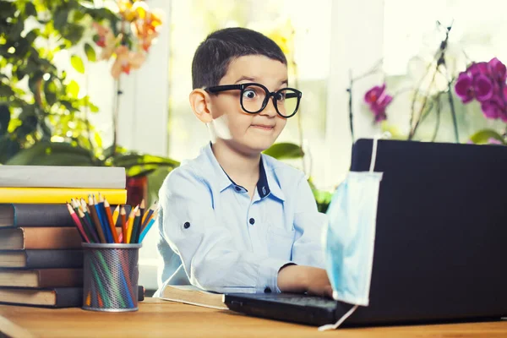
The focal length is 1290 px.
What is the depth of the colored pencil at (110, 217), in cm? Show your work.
Opposite edges: (104, 197), (117, 243)
True size across the view ≈ 7.5 cm
Size in pixels = √((117 - 104)² + (243 - 197)²) = 48 px
Depth = focal length × true size / size in pixels = 1290 × 7.5 / 48 = 201.6 cm
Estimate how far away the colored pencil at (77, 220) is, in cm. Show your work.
Opposite edges: (68, 202), (87, 242)
True size across the view ≈ 7.0 cm
Size in pixels = √((87 - 68)² + (242 - 202)²) = 44 px
Depth = focal length × true size / size in pixels = 1290 × 7.0 / 44 = 205.2 cm
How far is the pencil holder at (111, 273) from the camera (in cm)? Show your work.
Opposite edges: (112, 243), (112, 311)
True size across the view ≈ 10.7 cm
Size in pixels = 311 - 243 = 68 px
Depth = focal length × true size / size in pixels = 1290 × 10.7 / 68 = 203.0 cm
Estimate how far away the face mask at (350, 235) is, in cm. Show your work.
Opposite edges: (374, 139), (354, 311)
True size across the view ≈ 24.6 cm
Size in pixels = √((374 - 354)² + (311 - 139)²) = 173 px
Depth = focal length × true size / size in pixels = 1290 × 24.6 / 173 = 183.4 cm
